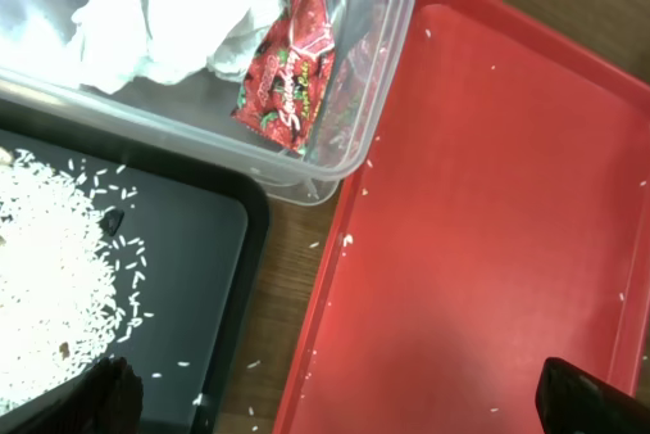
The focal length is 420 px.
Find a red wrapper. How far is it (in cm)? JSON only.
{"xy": [291, 66], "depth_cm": 27.2}
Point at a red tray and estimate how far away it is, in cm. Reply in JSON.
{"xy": [501, 213], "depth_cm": 33.5}
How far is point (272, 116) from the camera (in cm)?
26.4
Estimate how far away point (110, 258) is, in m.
0.250
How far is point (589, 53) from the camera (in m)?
0.352
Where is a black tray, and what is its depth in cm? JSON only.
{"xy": [200, 216], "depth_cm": 26.7}
